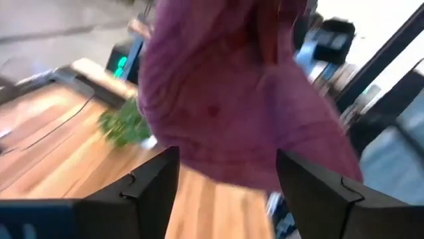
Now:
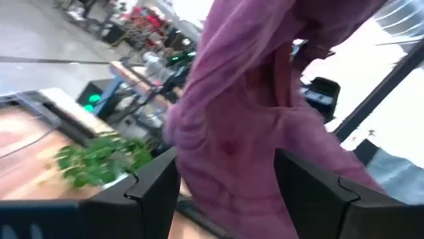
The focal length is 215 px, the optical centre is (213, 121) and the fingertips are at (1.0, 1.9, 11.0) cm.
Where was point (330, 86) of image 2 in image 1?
[344, 27]
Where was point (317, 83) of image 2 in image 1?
[329, 25]
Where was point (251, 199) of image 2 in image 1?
[232, 152]
